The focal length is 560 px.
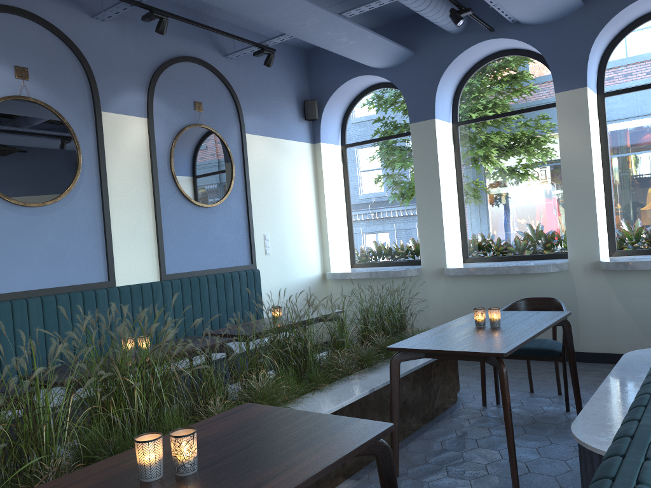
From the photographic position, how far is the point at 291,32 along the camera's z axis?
17.5 ft

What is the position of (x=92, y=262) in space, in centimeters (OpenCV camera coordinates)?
(-196, 16, 474)

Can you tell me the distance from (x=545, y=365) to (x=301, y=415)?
165 inches

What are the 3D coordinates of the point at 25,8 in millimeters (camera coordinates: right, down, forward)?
(-2350, -1847, 4420)

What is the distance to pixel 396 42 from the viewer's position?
6.60 meters

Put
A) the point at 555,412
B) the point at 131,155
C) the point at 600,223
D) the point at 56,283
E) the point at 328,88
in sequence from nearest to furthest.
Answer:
the point at 555,412 → the point at 56,283 → the point at 131,155 → the point at 600,223 → the point at 328,88

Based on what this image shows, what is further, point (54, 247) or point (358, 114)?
point (358, 114)

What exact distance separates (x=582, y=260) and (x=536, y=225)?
83 cm

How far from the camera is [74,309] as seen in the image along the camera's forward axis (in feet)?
14.8

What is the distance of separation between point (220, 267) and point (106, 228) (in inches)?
54.2

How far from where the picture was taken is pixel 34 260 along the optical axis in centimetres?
435

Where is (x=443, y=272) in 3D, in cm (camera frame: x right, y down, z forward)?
(134, 32, 640)

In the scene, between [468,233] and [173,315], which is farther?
[468,233]

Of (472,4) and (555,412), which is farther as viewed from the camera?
(472,4)

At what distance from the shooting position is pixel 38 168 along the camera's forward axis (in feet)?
14.5

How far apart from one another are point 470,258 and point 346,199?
1904 mm

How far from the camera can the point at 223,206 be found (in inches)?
236

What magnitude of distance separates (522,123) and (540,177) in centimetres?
64

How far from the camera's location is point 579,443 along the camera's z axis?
96.5 inches

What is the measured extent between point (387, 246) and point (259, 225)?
185 cm

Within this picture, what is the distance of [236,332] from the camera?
4.32 m

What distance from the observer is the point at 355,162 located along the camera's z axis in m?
7.61

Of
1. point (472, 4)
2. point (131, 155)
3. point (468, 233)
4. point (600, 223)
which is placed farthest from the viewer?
point (468, 233)
